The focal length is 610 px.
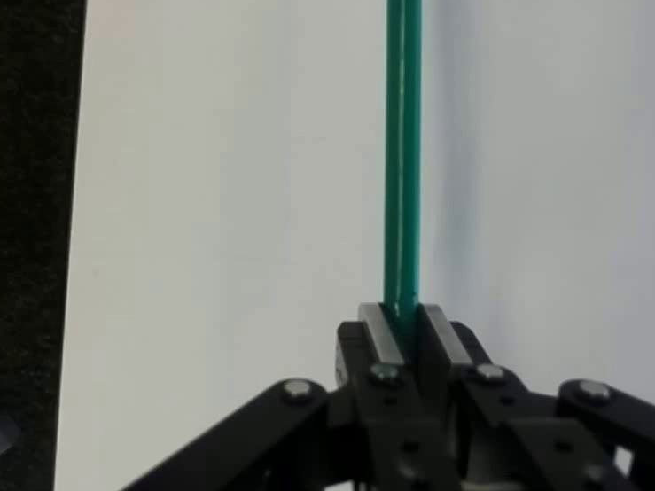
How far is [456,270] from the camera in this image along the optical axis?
0.218m

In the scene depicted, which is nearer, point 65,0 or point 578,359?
point 578,359

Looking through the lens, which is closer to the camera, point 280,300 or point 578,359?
point 280,300

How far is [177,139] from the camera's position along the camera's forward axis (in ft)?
0.633

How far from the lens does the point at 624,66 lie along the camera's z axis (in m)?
0.223

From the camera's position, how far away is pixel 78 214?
0.619 feet

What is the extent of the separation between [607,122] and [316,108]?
0.342ft

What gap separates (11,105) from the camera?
2.807 ft

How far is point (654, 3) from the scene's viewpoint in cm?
22.3

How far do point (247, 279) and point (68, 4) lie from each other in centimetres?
82.3

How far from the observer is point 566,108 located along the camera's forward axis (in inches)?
8.68

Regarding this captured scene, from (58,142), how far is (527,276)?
2.683ft

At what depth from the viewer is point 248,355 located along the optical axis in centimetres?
20.6

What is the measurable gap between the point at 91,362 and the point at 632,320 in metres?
0.196

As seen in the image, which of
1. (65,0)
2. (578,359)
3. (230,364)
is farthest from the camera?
(65,0)

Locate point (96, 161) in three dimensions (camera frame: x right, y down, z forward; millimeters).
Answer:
(-73, -27, 188)

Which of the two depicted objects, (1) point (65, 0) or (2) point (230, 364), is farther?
(1) point (65, 0)

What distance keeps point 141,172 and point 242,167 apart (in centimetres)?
3.2

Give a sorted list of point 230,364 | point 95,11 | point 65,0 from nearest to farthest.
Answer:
point 95,11 < point 230,364 < point 65,0

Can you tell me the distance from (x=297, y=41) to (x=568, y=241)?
0.119 meters

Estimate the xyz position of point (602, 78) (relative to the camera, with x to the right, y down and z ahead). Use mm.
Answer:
(95, -58, 222)

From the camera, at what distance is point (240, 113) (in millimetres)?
197

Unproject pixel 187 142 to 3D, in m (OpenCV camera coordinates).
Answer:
(-0.045, -0.033, 0.194)
